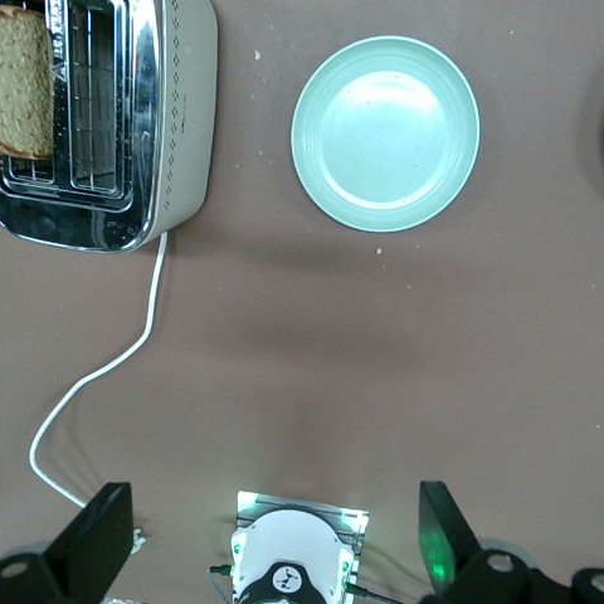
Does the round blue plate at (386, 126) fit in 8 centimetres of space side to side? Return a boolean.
false

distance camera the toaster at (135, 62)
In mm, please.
364 millimetres

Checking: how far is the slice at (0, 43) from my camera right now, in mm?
342 millimetres

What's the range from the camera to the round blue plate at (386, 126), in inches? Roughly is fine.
21 inches

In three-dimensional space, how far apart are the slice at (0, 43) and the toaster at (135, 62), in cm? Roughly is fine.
9 centimetres

